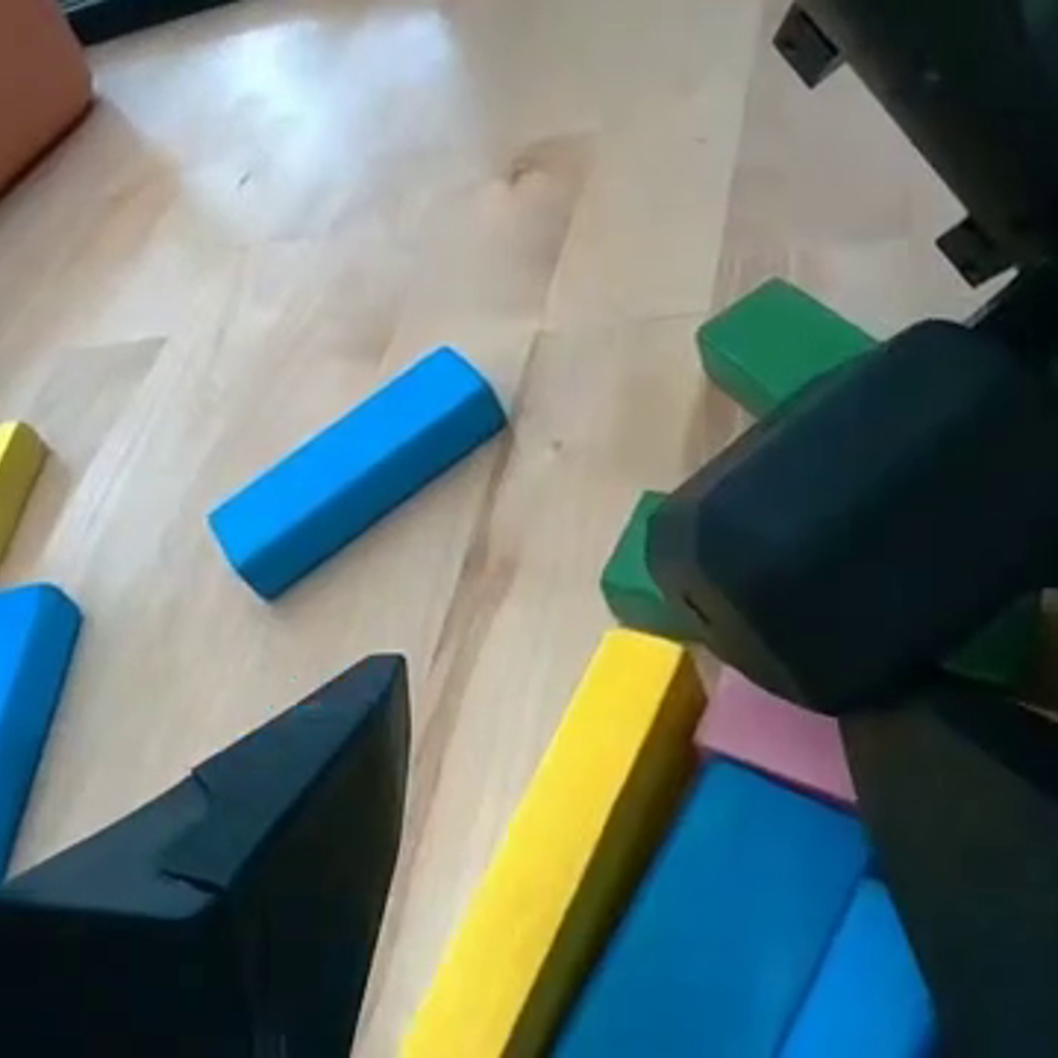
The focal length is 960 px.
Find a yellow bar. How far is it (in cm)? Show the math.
Position in the image: (598, 806)
Edges: (506, 831), (629, 893)
Size in the image = sqrt((629 - 506)^2 + (893 - 831)^2) = 138 px
Physical size: about 2.1 cm
Distance from the camera = focal length * physical size / size in the image = 960 * 2.1 / 138 = 14.6 cm
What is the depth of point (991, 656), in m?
0.147
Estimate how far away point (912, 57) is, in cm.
11.9
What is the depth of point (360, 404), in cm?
24.0
